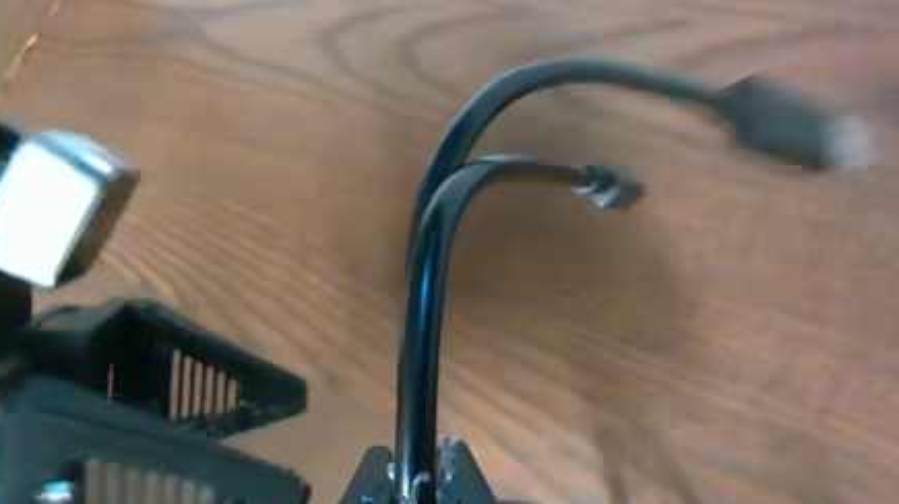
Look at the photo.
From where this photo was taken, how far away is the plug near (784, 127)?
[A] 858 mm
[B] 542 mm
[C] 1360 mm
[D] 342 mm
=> [D]
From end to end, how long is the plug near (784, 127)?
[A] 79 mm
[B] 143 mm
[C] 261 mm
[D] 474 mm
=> [A]
